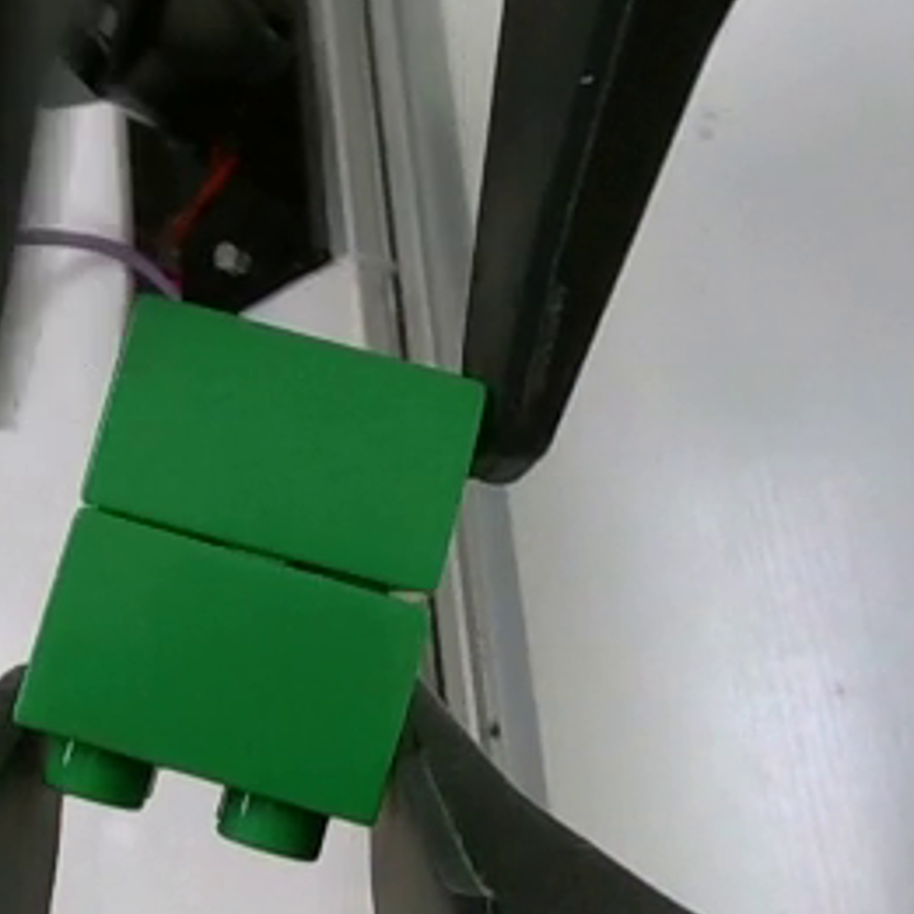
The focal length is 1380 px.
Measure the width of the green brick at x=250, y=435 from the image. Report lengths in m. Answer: about 0.019 m
